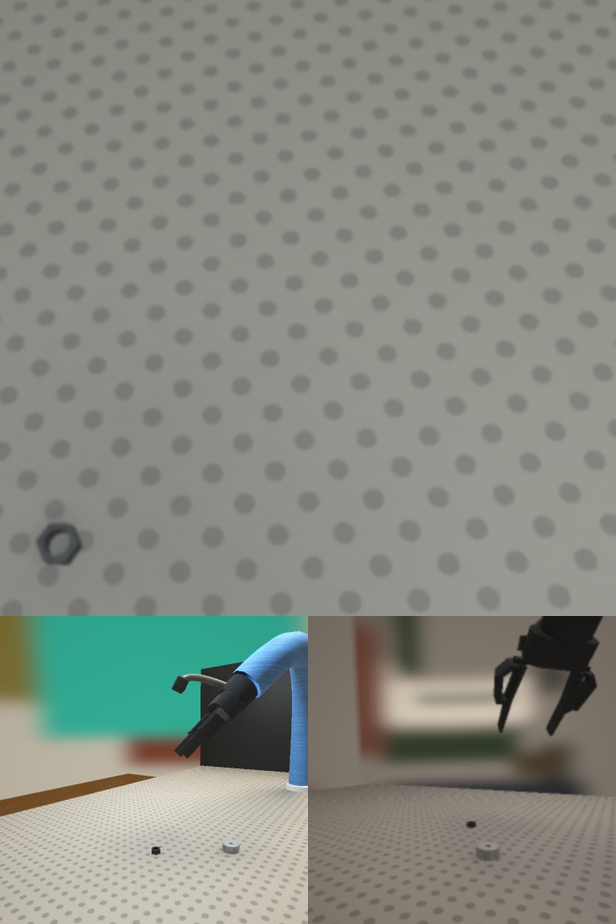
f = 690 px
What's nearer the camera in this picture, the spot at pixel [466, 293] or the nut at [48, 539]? The nut at [48, 539] is closer.
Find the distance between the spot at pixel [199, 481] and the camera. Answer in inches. 11.9 in, roughly.
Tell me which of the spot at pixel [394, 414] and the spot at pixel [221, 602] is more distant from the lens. The spot at pixel [394, 414] lies farther out.
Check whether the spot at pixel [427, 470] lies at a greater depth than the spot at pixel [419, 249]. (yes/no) no
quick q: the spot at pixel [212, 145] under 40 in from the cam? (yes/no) yes
